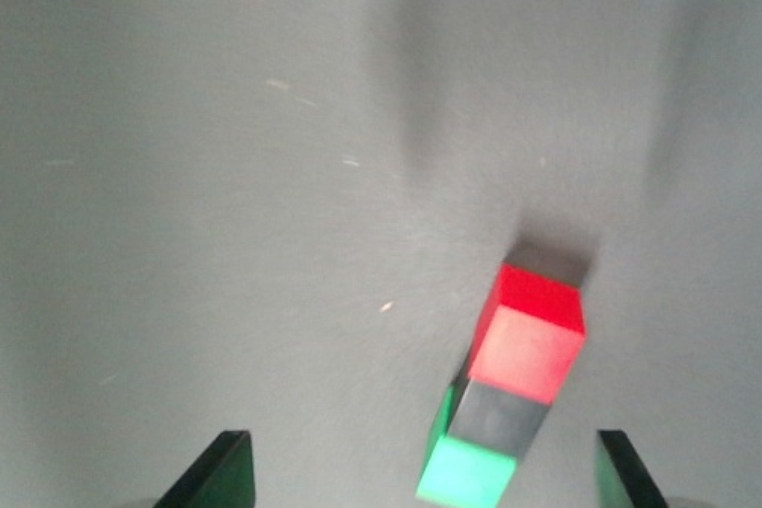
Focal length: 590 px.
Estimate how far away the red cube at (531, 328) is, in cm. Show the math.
True span: about 4.8 cm
Opposite edges: (510, 390), (548, 279)
Apparent span = sqrt((548 - 510)^2 + (390 - 279)^2) = 117 px
Distance = focal length * true span / apparent span = 590 * 4.8 / 117 = 24.2 cm
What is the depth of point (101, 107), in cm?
23.9
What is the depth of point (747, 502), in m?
0.283
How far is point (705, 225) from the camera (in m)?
0.231
